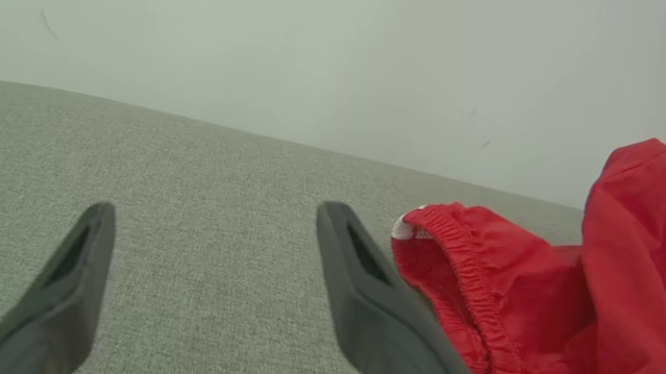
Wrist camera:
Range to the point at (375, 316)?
It's about 81 millimeters away.
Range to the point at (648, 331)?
It's about 250 millimeters away.
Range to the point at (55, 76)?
It's about 560 millimeters away.
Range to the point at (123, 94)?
It's about 580 millimeters away.
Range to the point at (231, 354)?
It's about 224 millimeters away.
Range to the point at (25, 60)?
It's about 547 millimeters away.
